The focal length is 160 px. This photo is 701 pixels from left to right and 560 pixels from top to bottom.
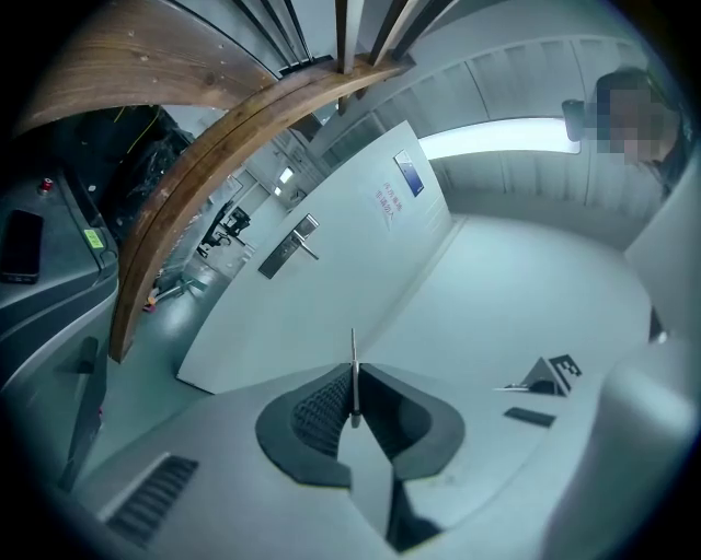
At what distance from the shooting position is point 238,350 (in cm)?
71.9

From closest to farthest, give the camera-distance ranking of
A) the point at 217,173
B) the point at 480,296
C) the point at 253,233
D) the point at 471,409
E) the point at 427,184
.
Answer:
the point at 217,173 < the point at 471,409 < the point at 480,296 < the point at 427,184 < the point at 253,233

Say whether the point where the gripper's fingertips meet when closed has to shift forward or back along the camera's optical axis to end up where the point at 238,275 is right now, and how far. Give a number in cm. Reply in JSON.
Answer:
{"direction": "forward", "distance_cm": 52.4}

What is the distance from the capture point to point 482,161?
3.326 feet

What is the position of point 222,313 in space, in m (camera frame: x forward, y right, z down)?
(0.640, -0.591, 0.150)

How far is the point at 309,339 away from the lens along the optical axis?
0.903 metres

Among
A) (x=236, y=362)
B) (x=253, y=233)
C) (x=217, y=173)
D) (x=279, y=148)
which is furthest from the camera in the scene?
(x=253, y=233)

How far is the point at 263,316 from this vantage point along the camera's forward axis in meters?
0.739

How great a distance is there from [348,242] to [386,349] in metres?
0.705

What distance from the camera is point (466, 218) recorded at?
3.848ft

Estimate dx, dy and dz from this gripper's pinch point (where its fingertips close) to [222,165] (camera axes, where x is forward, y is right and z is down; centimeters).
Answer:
(29.9, -44.6, -44.5)

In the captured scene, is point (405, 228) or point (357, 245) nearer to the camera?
point (357, 245)

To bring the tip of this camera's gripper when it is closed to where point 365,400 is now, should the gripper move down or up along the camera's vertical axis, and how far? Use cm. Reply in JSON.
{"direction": "down", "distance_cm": 2.1}

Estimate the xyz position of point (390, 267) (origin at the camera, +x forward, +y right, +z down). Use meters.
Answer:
(1.025, 0.243, -0.084)

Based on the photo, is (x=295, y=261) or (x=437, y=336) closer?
(x=295, y=261)

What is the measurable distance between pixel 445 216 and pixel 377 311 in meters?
0.909

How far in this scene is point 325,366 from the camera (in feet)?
3.376

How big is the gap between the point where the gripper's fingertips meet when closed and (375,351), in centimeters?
103.1

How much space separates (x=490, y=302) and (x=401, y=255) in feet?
1.997

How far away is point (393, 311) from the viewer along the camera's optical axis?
3.714ft

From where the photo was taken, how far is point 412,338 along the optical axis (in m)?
0.952

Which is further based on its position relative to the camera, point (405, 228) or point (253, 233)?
point (253, 233)

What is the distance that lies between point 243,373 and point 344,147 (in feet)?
9.183

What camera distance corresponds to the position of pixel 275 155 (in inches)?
114.85

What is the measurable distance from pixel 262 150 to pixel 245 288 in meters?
4.170

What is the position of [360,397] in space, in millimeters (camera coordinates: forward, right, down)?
(93, 6, 75)

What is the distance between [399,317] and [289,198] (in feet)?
15.274
